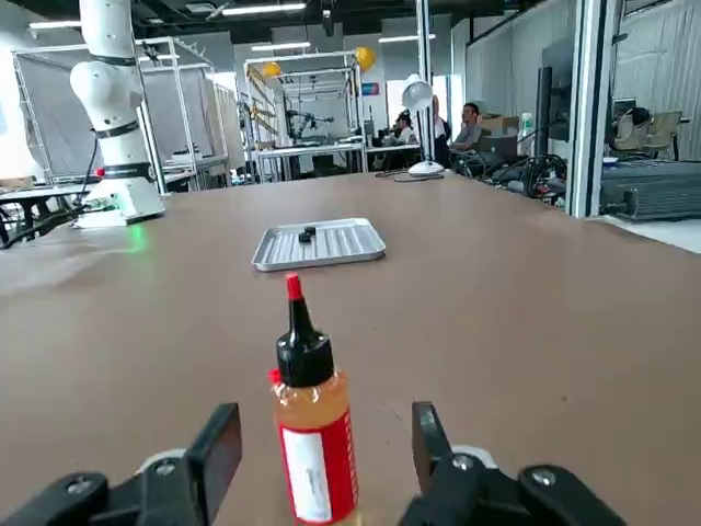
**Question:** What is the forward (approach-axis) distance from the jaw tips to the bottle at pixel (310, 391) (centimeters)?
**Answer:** About 1.0 centimeters along the axis.

